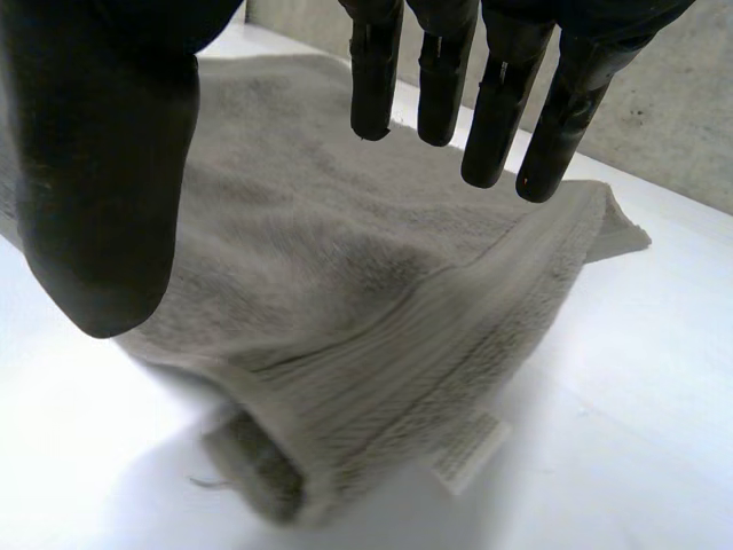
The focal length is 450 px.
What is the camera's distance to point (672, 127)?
592mm

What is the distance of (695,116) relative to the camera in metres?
0.57

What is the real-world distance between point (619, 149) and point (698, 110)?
0.10 meters

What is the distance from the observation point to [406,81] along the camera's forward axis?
0.79 meters

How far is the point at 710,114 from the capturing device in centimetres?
56.5

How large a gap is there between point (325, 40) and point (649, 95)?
22.37 inches

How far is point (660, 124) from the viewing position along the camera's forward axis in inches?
23.55

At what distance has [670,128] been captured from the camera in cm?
59.3

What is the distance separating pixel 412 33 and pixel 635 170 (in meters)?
0.42

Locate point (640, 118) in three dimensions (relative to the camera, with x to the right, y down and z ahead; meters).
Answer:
(0.379, -0.208, 0.609)

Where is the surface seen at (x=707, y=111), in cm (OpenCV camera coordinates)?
(43.7, -20.2, 56.7)

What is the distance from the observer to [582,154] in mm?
664

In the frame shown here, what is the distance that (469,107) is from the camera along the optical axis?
2.445 feet

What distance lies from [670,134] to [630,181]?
7.7 cm

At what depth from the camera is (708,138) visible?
57.4cm

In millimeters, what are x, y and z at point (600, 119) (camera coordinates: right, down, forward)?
(339, -216, 637)
